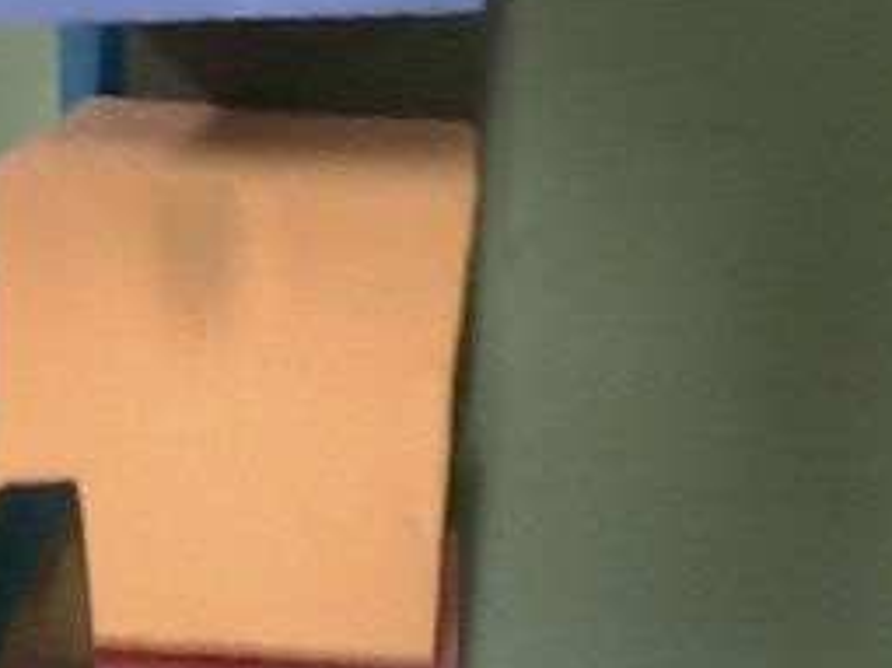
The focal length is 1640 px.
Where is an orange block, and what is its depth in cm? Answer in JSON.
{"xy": [225, 292], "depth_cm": 19.3}
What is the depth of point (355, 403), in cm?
19.5
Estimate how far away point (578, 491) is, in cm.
25.4
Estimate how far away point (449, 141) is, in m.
0.227
